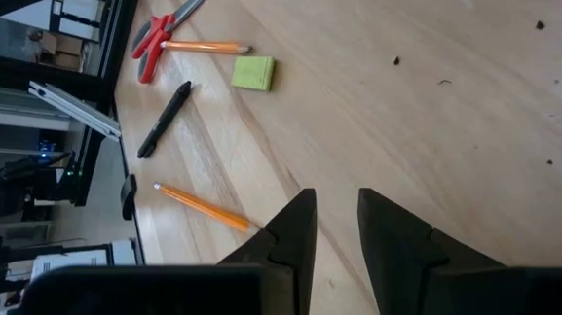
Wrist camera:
Prompt: In the image from the wrist camera, what shift lines the gripper up on the black pen?
Response: Left by 119 millimeters, up by 4 millimeters

Prompt: Given the gripper's current pointing direction, how far ahead of the fingertips is the black pen?
Response: Approx. 182 millimeters

Prompt: Which do the jaws come closer to, the scissors or the orange pencil at (233, 220)?
Response: The orange pencil

